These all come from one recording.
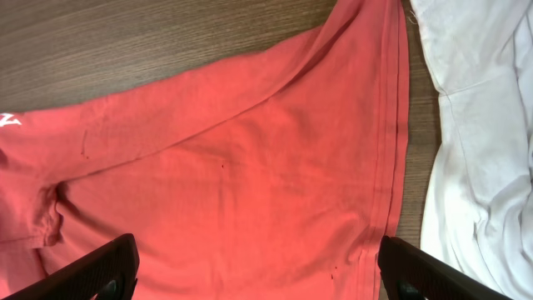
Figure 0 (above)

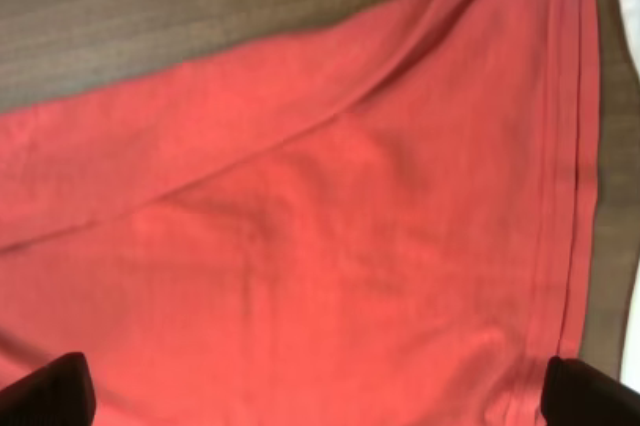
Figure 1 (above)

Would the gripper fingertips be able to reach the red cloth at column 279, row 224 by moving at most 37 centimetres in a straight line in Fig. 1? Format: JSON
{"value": true}
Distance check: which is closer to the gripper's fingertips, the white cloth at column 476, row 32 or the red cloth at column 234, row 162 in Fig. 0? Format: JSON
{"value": "red cloth"}
